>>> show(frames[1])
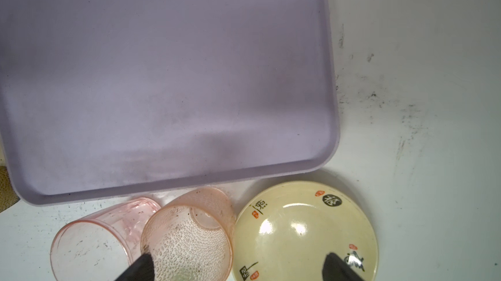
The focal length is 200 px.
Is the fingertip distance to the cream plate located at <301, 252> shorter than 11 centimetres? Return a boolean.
False

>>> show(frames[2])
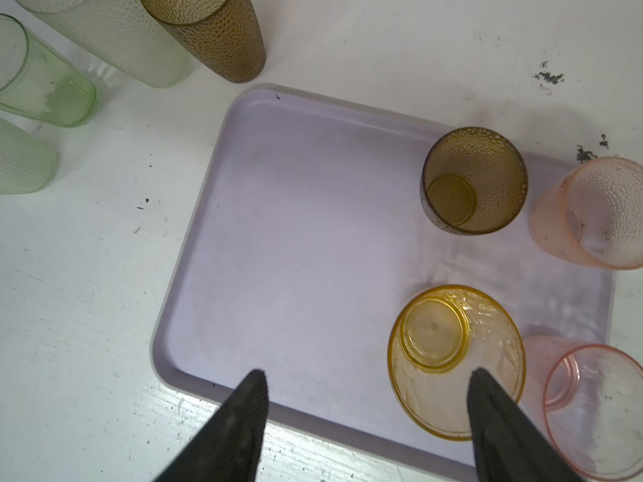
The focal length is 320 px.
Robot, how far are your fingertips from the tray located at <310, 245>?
21.0 centimetres.

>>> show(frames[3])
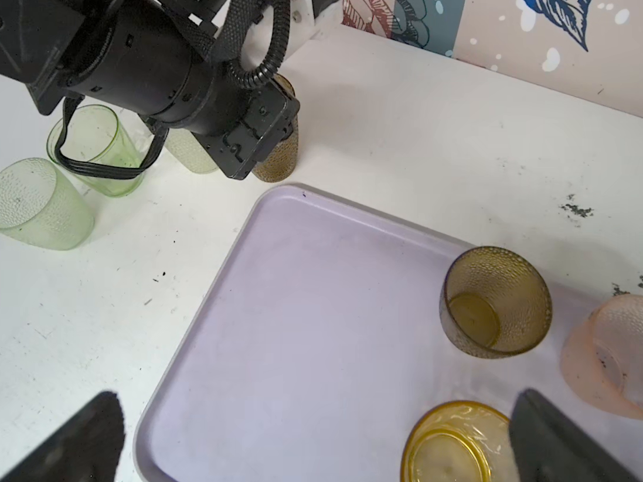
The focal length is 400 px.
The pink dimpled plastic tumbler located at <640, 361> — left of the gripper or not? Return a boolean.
False

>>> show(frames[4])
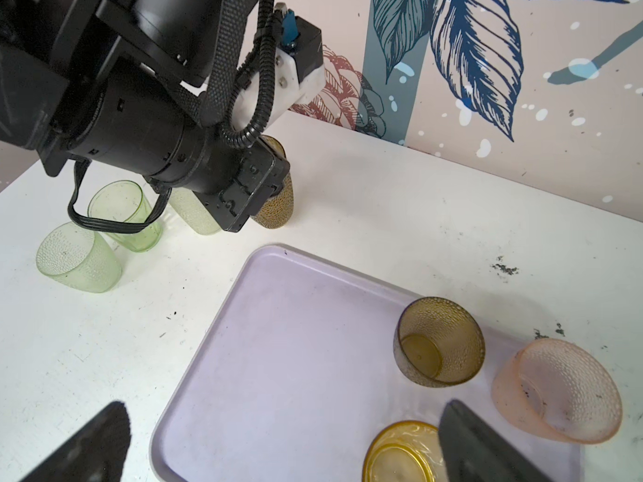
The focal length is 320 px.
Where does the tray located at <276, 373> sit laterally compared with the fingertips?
Left: 0.8 centimetres.

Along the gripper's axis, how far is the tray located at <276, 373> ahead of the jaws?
19.2 centimetres.

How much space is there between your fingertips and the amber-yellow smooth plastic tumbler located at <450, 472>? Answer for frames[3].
27.8 centimetres.

